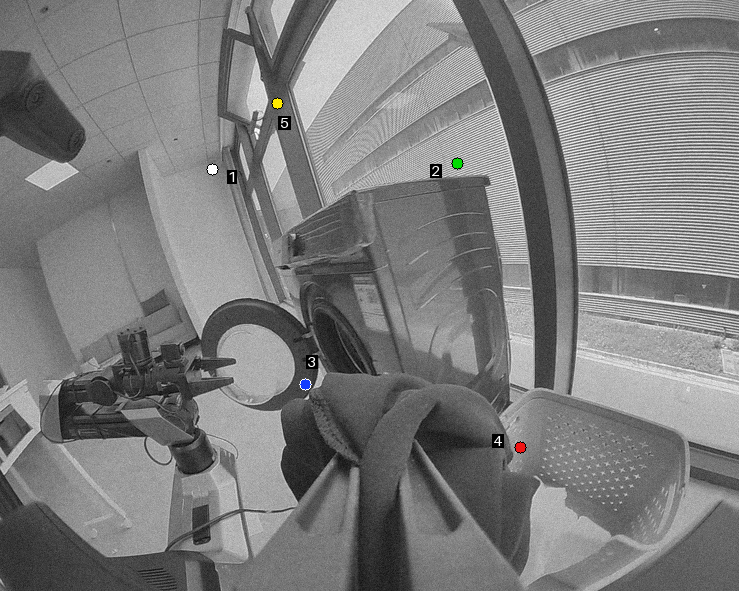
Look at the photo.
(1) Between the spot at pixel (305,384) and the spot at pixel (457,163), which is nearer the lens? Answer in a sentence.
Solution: The spot at pixel (457,163) is nearer the lens.
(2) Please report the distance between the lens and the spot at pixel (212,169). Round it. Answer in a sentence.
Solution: I'd say 3.81 metres.
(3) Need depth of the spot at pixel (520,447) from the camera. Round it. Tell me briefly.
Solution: 0.51 metres, roughly.
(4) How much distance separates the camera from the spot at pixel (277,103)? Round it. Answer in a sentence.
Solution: That's 1.54 metres.
